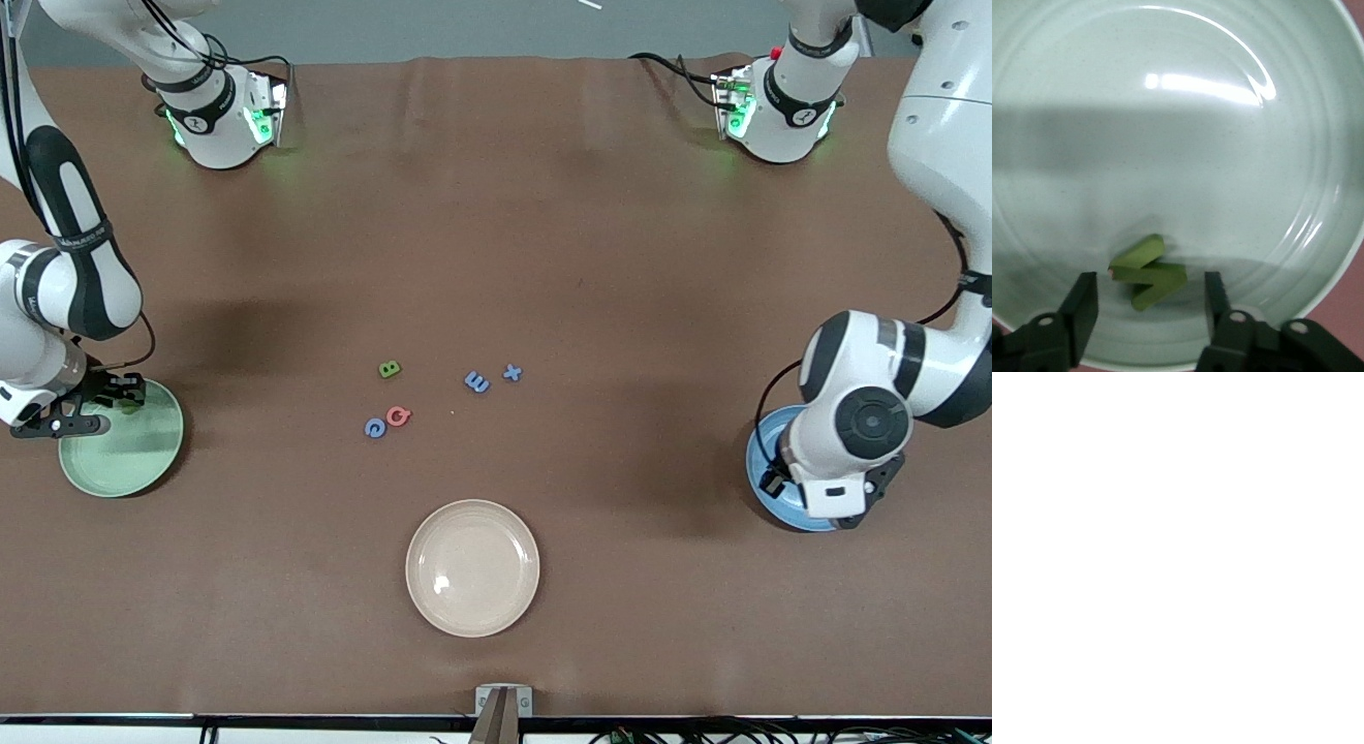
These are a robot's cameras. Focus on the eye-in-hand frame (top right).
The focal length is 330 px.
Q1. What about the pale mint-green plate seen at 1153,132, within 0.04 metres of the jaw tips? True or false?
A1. false

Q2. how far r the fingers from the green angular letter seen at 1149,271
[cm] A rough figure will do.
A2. 1 centimetre.

